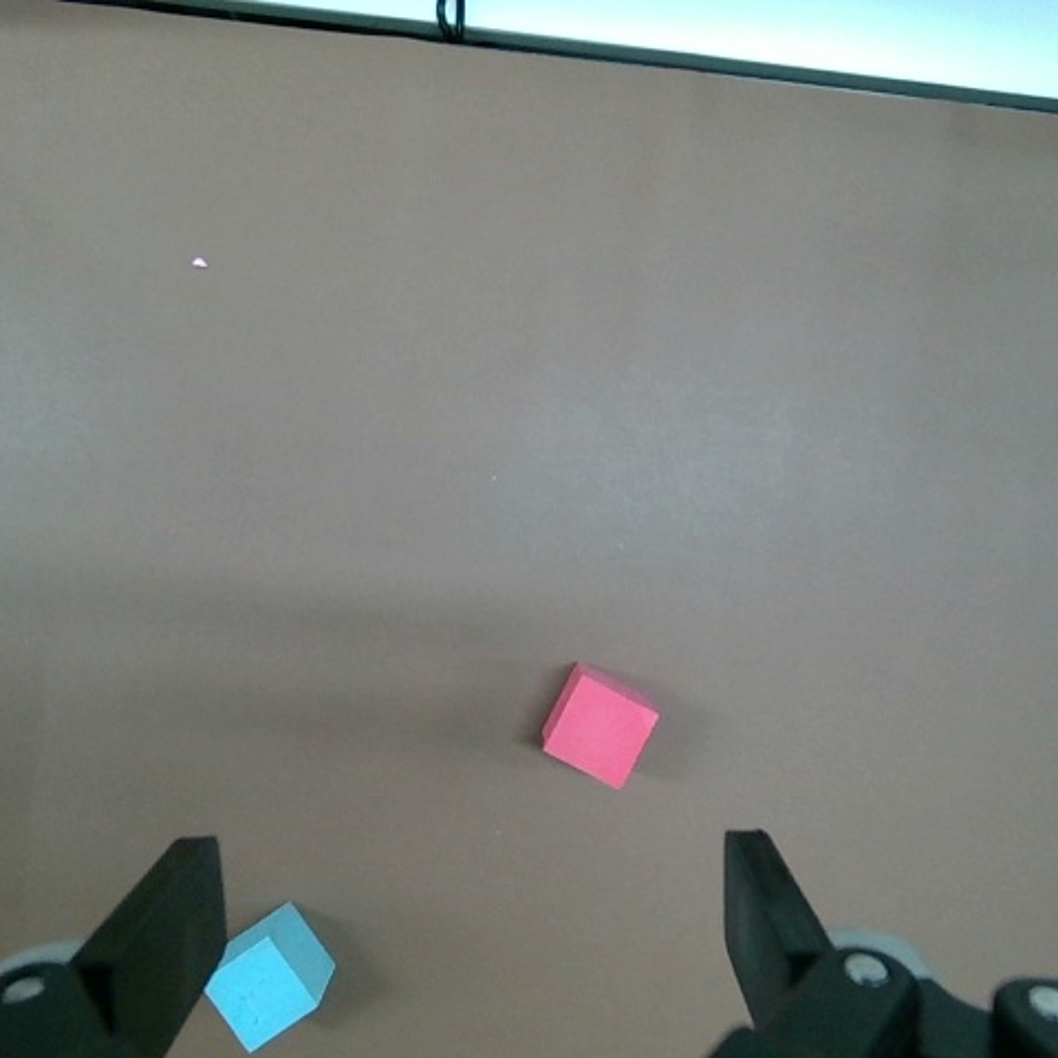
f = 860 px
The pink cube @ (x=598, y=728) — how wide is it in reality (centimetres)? About 6.5 centimeters.
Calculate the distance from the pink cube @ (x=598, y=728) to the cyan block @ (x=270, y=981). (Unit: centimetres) About 28.6 centimeters.
